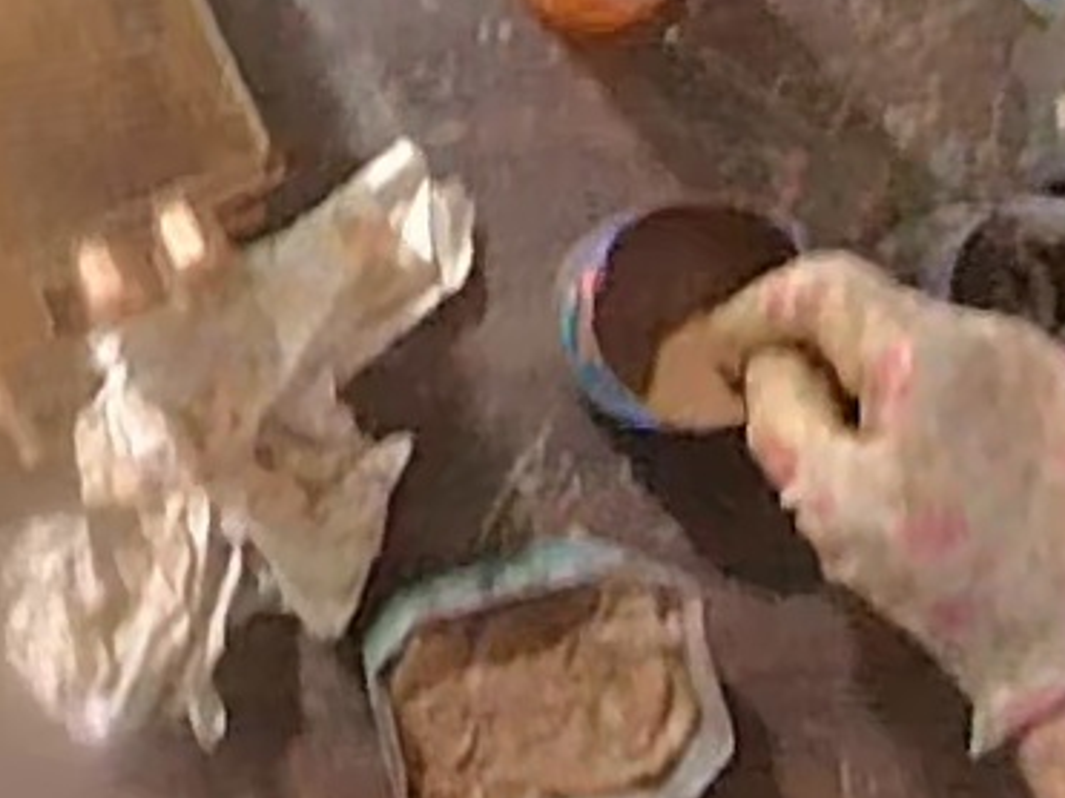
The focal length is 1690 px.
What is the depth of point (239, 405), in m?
0.521
